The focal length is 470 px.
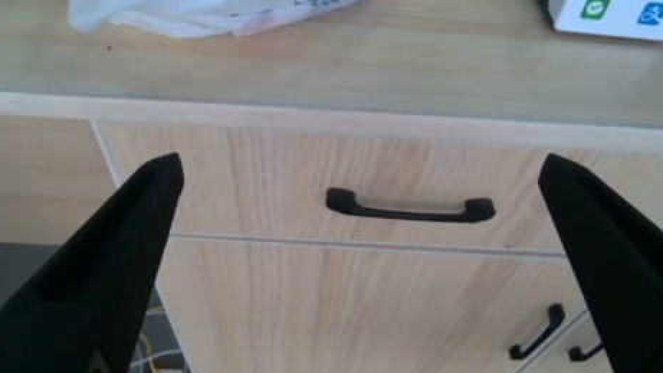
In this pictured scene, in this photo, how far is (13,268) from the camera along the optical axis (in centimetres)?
120.2

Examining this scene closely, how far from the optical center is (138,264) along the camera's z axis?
3.97 inches

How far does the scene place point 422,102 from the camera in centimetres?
31.0

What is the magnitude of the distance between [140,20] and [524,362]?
0.577 metres

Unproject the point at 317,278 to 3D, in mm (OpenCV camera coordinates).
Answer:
(-13, 89, 456)

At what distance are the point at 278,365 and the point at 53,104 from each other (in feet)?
1.464

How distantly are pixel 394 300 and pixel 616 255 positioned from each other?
1.333 feet

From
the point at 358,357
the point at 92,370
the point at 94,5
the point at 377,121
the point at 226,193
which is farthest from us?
the point at 358,357

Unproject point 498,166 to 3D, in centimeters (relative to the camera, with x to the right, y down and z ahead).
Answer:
(11.8, -1.4, 33.6)

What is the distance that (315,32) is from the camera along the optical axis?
35.7cm

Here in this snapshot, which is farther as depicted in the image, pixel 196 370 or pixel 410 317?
pixel 196 370

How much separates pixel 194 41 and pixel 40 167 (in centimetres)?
85.7

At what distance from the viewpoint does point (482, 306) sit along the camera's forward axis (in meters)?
0.498

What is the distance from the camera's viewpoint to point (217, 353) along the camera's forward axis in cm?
59.4

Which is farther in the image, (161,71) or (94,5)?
(161,71)

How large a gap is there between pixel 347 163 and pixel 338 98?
4.8cm

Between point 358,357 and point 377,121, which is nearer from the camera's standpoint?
point 377,121

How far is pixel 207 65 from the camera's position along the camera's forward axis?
321mm

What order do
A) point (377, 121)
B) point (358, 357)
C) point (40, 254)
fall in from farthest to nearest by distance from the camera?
point (40, 254)
point (358, 357)
point (377, 121)

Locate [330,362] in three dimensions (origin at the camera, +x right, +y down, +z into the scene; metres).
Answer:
(-0.001, 0.227, 0.611)

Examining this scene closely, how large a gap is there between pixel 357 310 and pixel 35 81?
359mm

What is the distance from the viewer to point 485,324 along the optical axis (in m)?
0.531

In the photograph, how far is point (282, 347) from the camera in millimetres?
580
